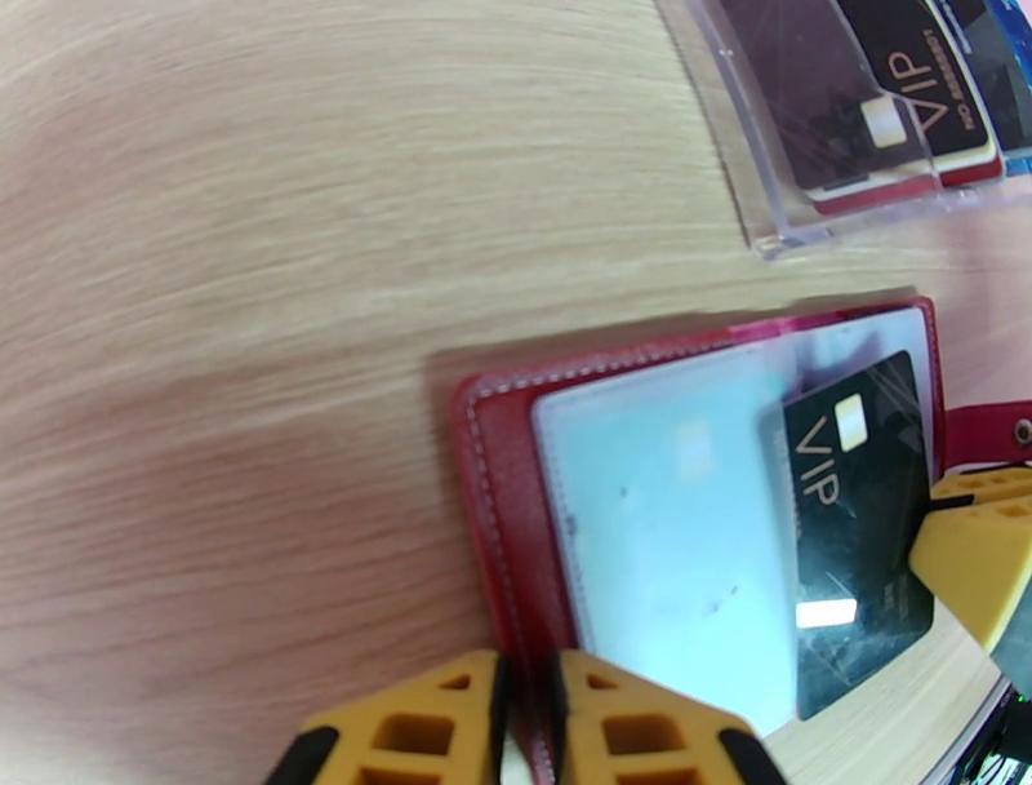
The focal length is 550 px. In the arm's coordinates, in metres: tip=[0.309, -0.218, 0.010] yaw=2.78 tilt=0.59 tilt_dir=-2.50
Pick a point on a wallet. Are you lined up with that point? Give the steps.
Wallet: at (578, 524)
Where the gripper would land: (533, 667)
Error right in the picture ≈ 0.007 m
Error up in the picture ≈ 0.027 m
Picture right, in the arm's axes = (cos(yaw), sin(yaw)) = (cos(2.78), sin(2.78)) = (-0.935, 0.354)
Picture up, in the arm's axes = (-sin(yaw), cos(yaw)) = (-0.354, -0.935)
Move = error right × picture right + error up × picture up = 0.007 × (-0.935, 0.354) + 0.027 × (-0.354, -0.935) = (-0.016, -0.023) m
Target = tip + move = (0.309, -0.218) + (-0.016, -0.023) = (0.293, -0.241) m
Length of the move = √((-0.016)² + (-0.023)²) = 0.028 m
Lined up (within 0.02 m)? 0.028 ≥ 0.02, so no
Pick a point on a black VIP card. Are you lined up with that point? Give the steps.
Black VIP card: at (858, 461)
Where the gripper would land: (533, 667)
Error right in the picture ≈ 0.076 m
Error up in the picture ≈ 0.035 m
Picture right, in the arm's axes = (cos(yaw), sin(yaw)) = (cos(2.78), sin(2.78)) = (-0.935, 0.354)
Picture up, in the arm's axes = (-sin(yaw), cos(yaw)) = (-0.354, -0.935)
Move = error right × picture right + error up × picture up = 0.076 × (-0.935, 0.354) + 0.035 × (-0.354, -0.935) = (-0.083, -0.006) m
Target = tip + move = (0.309, -0.218) + (-0.083, -0.006) = (0.226, -0.224) m
Length of the move = √((-0.083)² + (-0.006)²) = 0.083 m
Lined up (within 0.02 m)? 0.083 ≥ 0.02, so no
